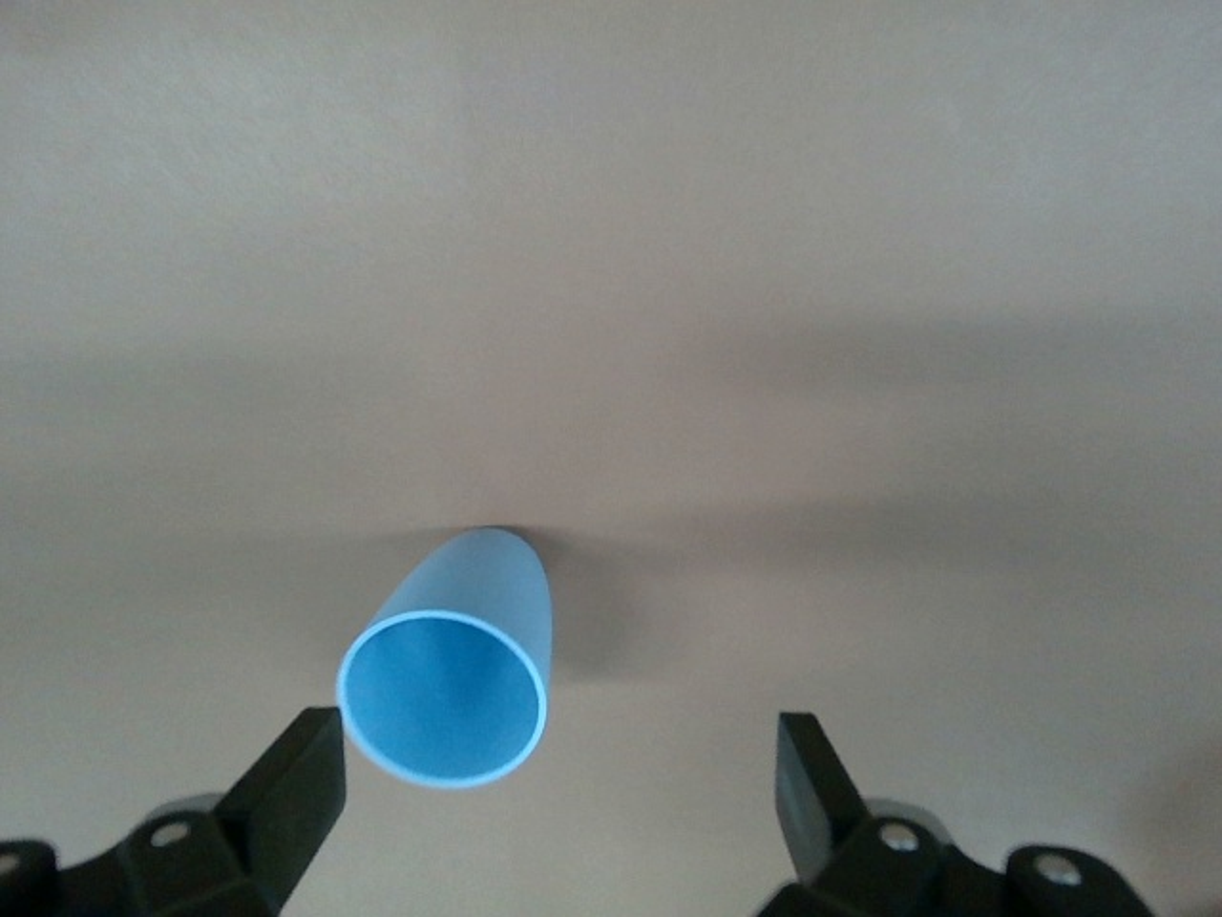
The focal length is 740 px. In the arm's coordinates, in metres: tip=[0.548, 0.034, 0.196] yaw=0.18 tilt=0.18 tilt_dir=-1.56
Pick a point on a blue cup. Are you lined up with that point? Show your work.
Blue cup: pixel (443, 679)
Going straight down, the gripper lands at: (601, 463)
Gap right in the image ≈ -0.071 m
Gap up in the image ≈ -0.087 m
Image right, in the arm's axes = (cos(yaw), sin(yaw)) = (cos(0.18), sin(0.18)) = (0.984, 0.179)
Image up, in the arm's axes = (-sin(yaw), cos(yaw)) = (-0.179, 0.984)
Move = gap right * image right + gap up * image up = -0.071 * (0.984, 0.179) + (-0.087) * (-0.179, 0.984) = (-0.054, -0.098) m
Target = tip + move = (0.548, 0.034) + (-0.054, -0.098) = (0.494, -0.064) m
Distance to move = sqrt((-0.054)^2 + (-0.098)^2) = 0.112 m
Lined up (within 0.02 m)? 0.112 >= 0.02, so no
